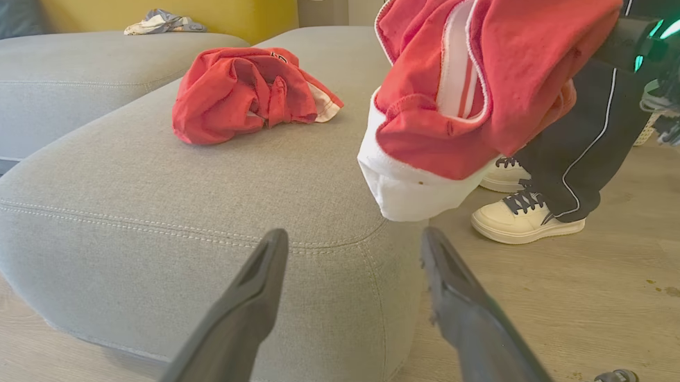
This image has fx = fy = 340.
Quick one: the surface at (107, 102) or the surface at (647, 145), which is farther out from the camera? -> the surface at (647, 145)
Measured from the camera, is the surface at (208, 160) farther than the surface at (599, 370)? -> no
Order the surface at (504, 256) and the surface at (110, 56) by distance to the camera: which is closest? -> the surface at (504, 256)
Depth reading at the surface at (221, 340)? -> 2.8 inches
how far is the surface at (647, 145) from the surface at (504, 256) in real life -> 32.9 inches
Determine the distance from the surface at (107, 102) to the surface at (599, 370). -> 43.7 inches
